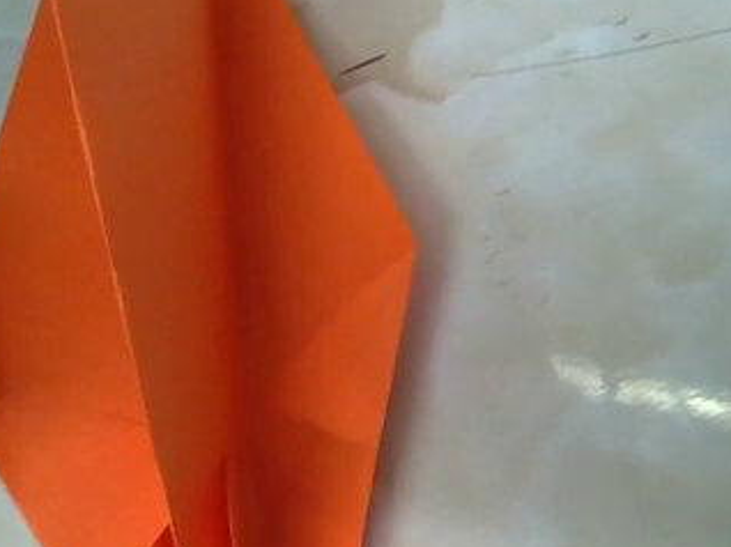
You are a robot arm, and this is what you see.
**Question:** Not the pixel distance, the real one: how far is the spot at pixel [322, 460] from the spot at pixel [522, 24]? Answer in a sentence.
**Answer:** The spot at pixel [322, 460] and the spot at pixel [522, 24] sit about 8.7 cm from each other.

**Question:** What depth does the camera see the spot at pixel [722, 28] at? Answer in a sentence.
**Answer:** The camera depth at the spot at pixel [722, 28] is 14.9 cm.

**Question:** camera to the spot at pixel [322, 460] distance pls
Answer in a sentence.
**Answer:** The camera depth at the spot at pixel [322, 460] is 16.3 cm.

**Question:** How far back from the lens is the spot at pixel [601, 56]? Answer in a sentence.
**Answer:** The camera is separated from the spot at pixel [601, 56] by 15.8 cm.

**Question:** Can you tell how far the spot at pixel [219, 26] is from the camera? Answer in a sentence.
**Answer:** Judging by eye, the spot at pixel [219, 26] is 18.5 cm from the camera.

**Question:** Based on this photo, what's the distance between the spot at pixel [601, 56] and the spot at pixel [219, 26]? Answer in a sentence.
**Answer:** The straight-line distance between the spot at pixel [601, 56] and the spot at pixel [219, 26] is 7.6 cm.

